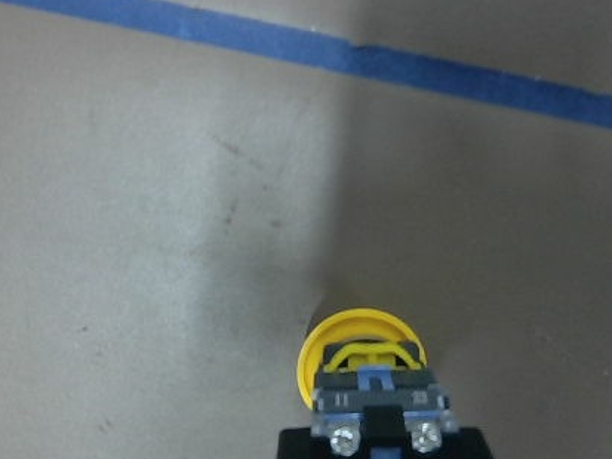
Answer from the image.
Along the viewing direction, how far away is the surface at (183,255) in cm?
=> 21.9
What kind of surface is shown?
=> It is a plain, flat, greyish surface with a few small dark marks.
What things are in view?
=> A round yellow object, a strip of blue tape, and a gripper with black, blue and yellow parts and two metal screws are in view.
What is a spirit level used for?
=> A spirit level is used to check whether a surface is perfectly horizontal or vertical.
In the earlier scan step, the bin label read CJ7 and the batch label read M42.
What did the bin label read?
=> The bin label read CJ7.
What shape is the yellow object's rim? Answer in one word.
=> Round
